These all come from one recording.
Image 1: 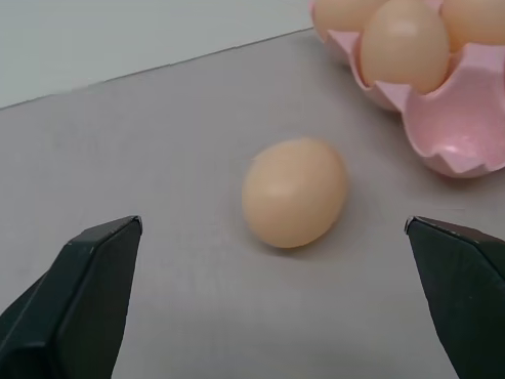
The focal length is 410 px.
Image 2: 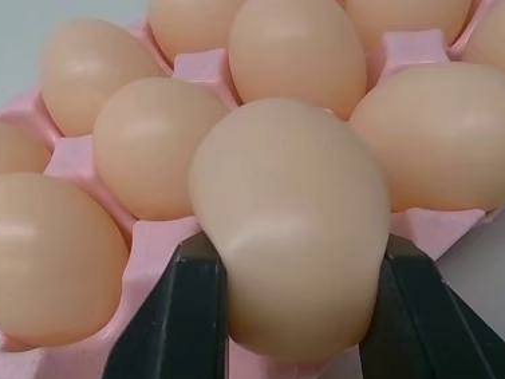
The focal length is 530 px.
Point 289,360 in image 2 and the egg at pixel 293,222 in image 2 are 1.0 in apart.
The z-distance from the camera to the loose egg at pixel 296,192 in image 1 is 5.8 in.
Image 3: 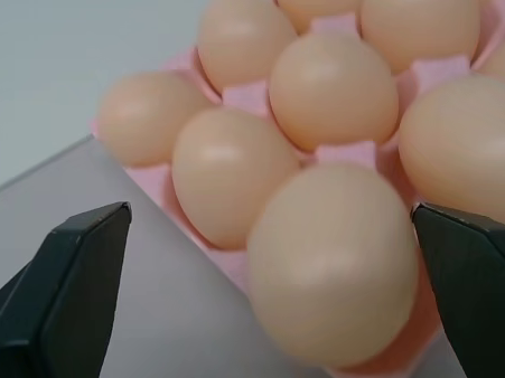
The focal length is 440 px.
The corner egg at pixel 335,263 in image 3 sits 3.7 in from the camera.
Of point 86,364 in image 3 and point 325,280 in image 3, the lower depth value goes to point 86,364 in image 3.
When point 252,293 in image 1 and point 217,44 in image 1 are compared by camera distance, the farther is point 217,44 in image 1.
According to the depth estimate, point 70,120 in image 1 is 8.9 in from the camera.
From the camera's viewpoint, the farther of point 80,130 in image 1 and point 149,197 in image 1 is point 80,130 in image 1.
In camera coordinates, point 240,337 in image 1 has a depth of 5.6 in.
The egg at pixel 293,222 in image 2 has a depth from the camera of 3.2 in.
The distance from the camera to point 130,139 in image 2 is 5.2 in.
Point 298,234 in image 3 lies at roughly 3.8 in from the camera.
